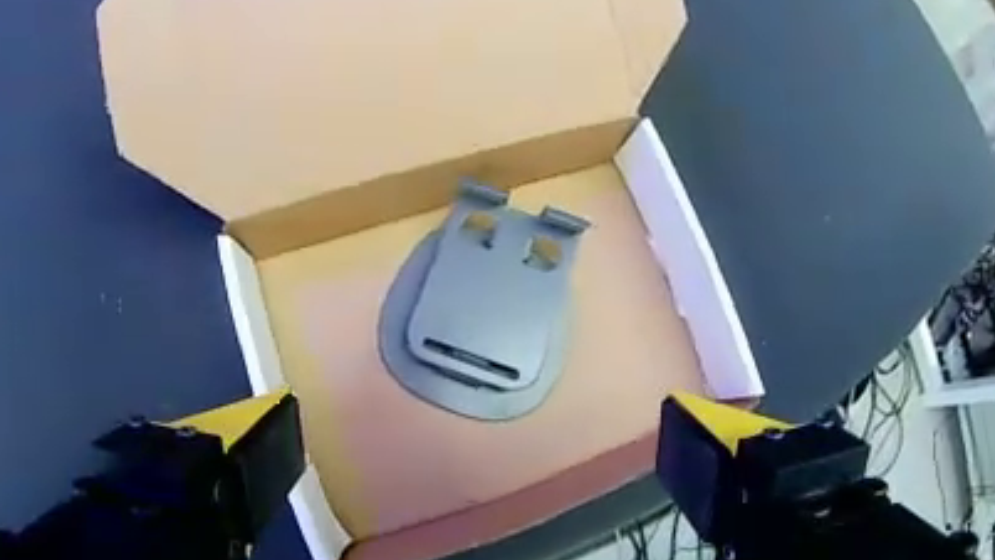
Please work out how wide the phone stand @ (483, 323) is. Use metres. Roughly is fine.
Approximately 0.08 m.
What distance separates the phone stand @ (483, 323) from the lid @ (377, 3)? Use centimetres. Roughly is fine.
roughly 14 cm
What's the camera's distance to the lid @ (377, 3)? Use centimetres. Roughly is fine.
20 cm from the camera.
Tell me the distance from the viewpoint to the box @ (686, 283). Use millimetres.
Somewhere near 230 mm.
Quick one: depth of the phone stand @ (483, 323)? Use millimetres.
It's 211 mm away.
